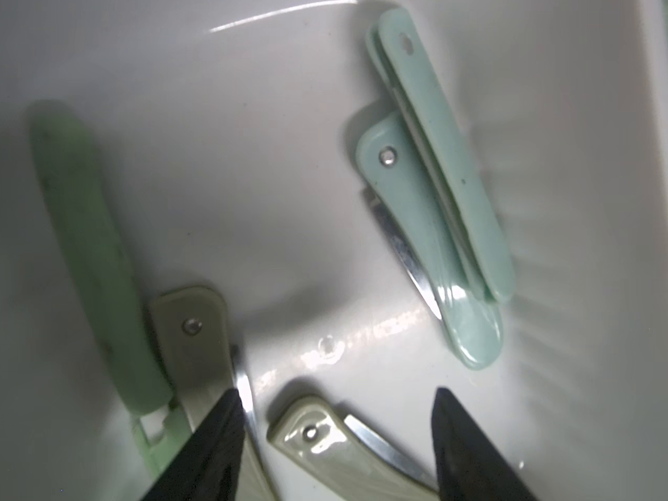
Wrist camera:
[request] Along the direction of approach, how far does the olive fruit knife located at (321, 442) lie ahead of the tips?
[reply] Looks like 1.7 cm.
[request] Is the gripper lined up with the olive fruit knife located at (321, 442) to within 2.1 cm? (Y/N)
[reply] N
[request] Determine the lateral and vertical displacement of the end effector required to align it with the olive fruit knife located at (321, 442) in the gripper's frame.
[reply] Go 0.5 cm left and 4.3 cm down.
